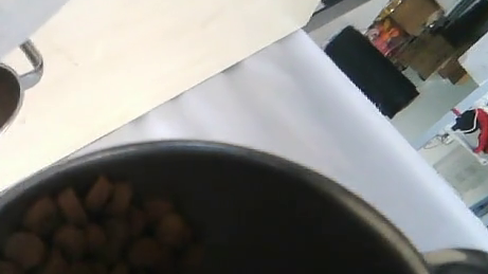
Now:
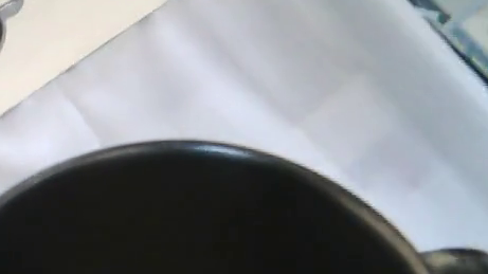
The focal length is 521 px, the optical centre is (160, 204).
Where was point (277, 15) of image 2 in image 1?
[265, 124]
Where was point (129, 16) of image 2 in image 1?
[125, 113]
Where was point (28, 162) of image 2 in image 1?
hidden
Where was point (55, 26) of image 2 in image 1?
[55, 113]
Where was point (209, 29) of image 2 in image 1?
[200, 131]
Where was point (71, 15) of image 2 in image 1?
[72, 104]
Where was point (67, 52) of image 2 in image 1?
[61, 140]
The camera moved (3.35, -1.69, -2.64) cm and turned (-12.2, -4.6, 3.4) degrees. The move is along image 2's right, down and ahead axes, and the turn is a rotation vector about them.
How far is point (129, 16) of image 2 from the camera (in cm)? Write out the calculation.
Match in image 1: (125, 113)
Lens distortion: small
Without the rotation = (125, 113) rotated by (12.2, 4.6, -3.4) degrees = (157, -6)
Shift in x = 157 - 129 = 28 px
Pixels from centre = 157 - 160 = -3 px
Depth = (focal length * move right - pixels from centre * move ahead) / shift = (521 * 3.35 - (-3) * (-2.64)) / 28 = (1745.35 - 7.92) / 28 = 1737.43 / 28 = 62.1 cm
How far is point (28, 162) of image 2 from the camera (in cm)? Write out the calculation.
Match in image 1: hidden, so can't triangulate
Estimated depth ~ 58.2 cm
